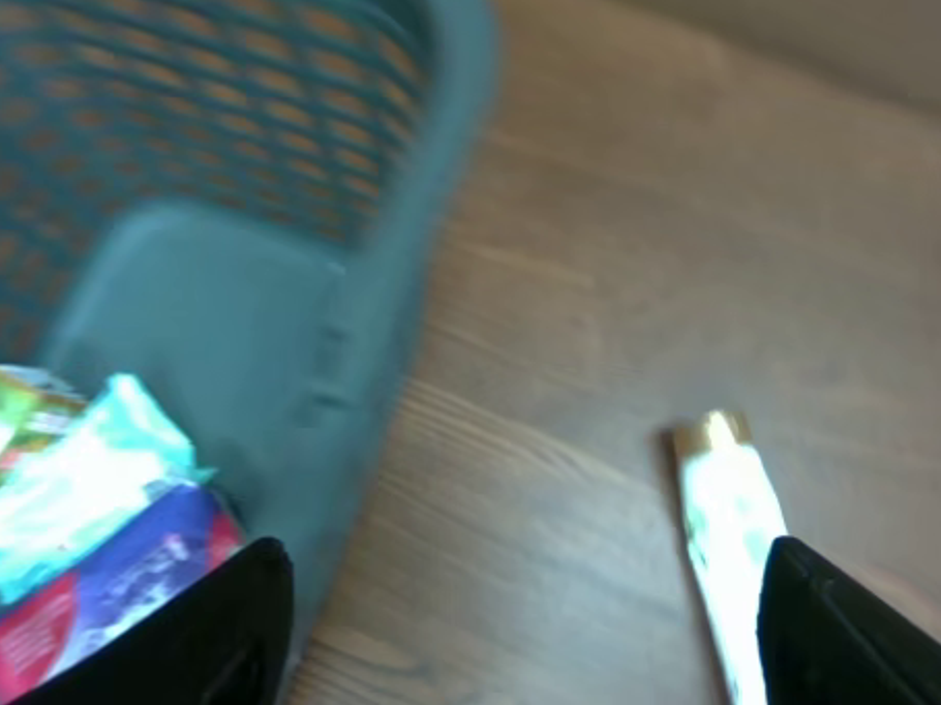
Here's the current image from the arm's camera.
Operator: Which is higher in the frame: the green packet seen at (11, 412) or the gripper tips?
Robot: the green packet seen at (11, 412)
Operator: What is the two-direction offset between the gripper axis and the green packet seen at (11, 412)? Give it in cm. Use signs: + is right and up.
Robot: [-27.8, -12.7]
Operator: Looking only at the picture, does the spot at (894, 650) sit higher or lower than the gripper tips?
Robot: lower
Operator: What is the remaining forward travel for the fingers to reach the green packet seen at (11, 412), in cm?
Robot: 24.2
